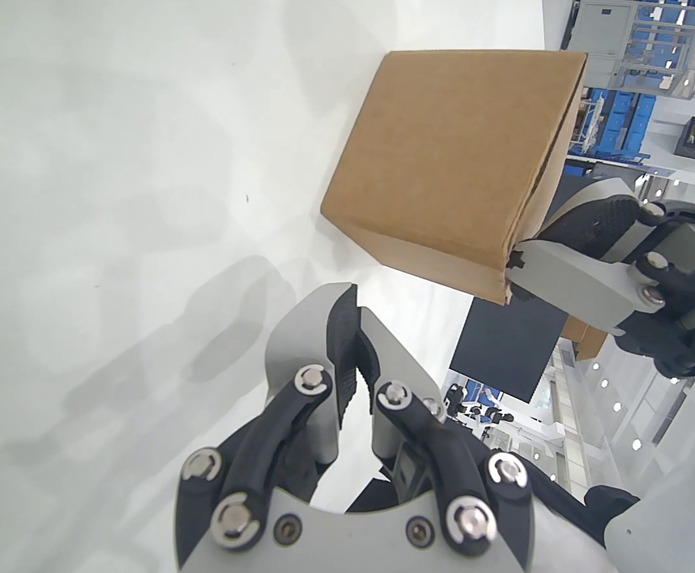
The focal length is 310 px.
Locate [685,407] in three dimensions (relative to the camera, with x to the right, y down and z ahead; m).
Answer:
(5.632, 1.974, 4.522)

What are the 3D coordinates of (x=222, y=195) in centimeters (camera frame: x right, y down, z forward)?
(-3.9, -2.9, 10.0)

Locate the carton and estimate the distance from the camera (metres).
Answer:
(448,165), 0.118 metres

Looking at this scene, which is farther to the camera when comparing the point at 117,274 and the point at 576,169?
the point at 576,169

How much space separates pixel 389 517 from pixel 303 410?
0.029 metres

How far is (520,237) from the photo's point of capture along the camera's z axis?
11.7 cm

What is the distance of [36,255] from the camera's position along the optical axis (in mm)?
65

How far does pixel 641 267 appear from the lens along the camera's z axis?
0.350 ft

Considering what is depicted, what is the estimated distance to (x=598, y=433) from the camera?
207.31 inches

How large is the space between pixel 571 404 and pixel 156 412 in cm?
739.1

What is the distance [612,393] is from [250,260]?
766.2cm

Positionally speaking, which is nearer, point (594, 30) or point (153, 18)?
point (153, 18)

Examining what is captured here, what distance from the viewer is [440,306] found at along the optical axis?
1.260 ft

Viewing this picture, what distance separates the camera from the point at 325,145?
135 millimetres

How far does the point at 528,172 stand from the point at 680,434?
727.5cm

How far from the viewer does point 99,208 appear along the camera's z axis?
74 millimetres

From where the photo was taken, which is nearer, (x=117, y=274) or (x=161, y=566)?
(x=117, y=274)

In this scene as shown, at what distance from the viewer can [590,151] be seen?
5.610 metres
